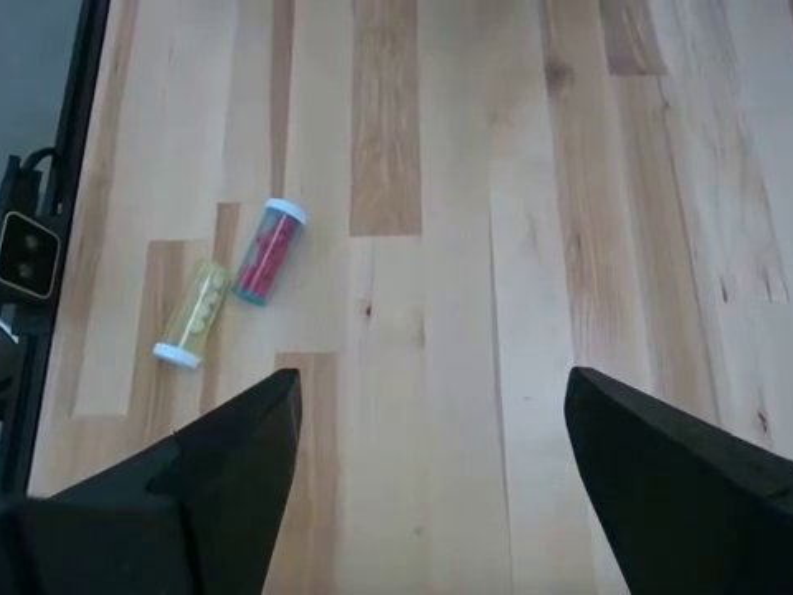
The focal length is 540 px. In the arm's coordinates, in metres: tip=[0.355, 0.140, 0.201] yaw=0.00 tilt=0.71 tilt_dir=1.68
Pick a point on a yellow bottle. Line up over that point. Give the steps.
Yellow bottle: at (179, 347)
Going straight down, the gripper lands at: (439, 459)
Error right in the image ≈ -0.146 m
Error up in the image ≈ 0.058 m
Image right, in the arm's axes = (cos(yaw), sin(yaw)) = (cos(0.00), sin(0.00)) = (1.000, 0.000)
Image up, in the arm's axes = (-sin(yaw), cos(yaw)) = (0.000, 1.000)
Move = error right × image right + error up × image up = -0.146 × (1.000, 0.000) + 0.058 × (0.000, 1.000) = (-0.146, 0.058) m
New position = tip + move = (0.355, 0.140) + (-0.146, 0.058) = (0.209, 0.198) m
Distance to move = √((-0.146)² + 0.058²) = 0.157 m
Already lined up (within 0.02 m)? 0.157 ≥ 0.02, so no
